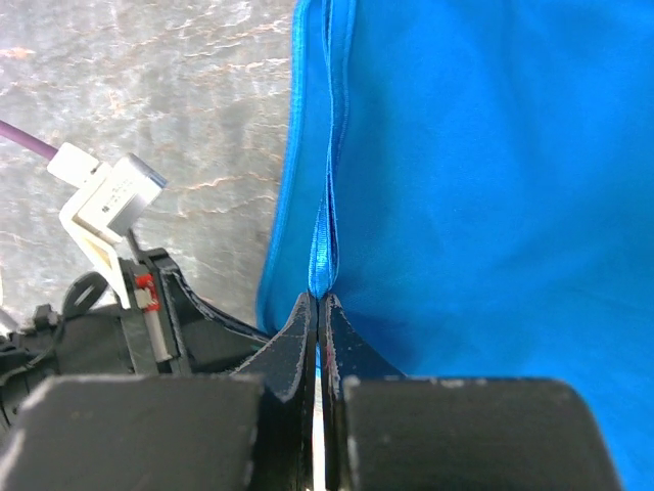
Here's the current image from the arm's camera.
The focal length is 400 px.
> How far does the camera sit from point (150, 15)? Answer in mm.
Approximately 311 mm
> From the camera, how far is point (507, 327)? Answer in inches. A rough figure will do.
Approximately 8 in
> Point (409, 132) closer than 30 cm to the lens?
Yes
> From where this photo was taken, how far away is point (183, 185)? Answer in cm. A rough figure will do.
Approximately 32 cm
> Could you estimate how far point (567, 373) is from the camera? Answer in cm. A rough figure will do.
Approximately 20 cm
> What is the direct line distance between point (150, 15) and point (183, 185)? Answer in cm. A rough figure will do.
Approximately 13 cm
